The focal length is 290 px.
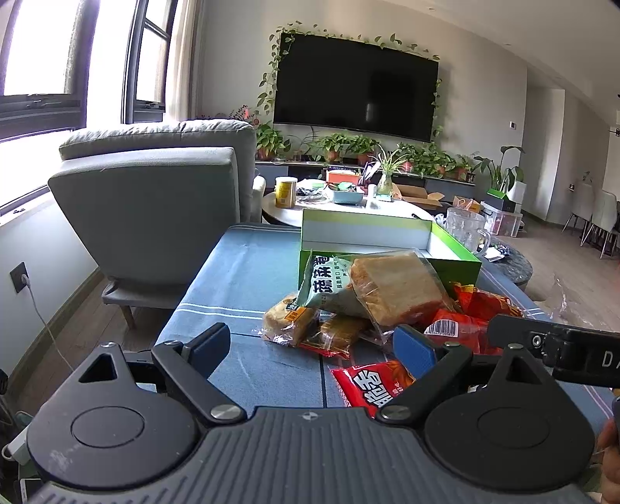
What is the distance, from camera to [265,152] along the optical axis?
7.905 feet

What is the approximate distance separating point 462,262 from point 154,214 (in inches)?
27.02

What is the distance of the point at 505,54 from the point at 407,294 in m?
3.895

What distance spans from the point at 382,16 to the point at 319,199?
2345 mm

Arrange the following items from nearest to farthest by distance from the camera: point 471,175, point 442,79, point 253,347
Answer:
point 253,347 < point 442,79 < point 471,175

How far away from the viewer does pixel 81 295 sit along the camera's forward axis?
106.2 centimetres

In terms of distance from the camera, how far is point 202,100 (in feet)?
7.392

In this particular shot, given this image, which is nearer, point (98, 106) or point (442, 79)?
point (98, 106)

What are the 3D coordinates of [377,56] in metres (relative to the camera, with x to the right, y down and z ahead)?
(0.658, -1.933, 2.210)

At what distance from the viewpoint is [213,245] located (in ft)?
2.557

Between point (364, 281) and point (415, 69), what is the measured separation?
2935 millimetres

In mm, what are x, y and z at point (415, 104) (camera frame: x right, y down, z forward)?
(1073, -1553, 2457)

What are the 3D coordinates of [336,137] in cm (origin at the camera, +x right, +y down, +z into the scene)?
(25.3, -110.1, 244.7)

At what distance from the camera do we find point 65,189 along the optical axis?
53.9cm

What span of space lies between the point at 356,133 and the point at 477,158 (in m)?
1.422

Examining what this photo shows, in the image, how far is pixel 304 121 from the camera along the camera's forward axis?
2466 millimetres

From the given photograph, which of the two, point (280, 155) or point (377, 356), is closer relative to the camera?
point (377, 356)

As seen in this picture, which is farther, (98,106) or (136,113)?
(136,113)

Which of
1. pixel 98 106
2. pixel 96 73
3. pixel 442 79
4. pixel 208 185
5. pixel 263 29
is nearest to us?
pixel 208 185

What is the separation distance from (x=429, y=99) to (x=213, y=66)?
2.123 m

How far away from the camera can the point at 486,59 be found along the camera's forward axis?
224.7 cm

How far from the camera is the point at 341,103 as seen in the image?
2408 mm

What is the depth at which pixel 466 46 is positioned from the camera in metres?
2.176
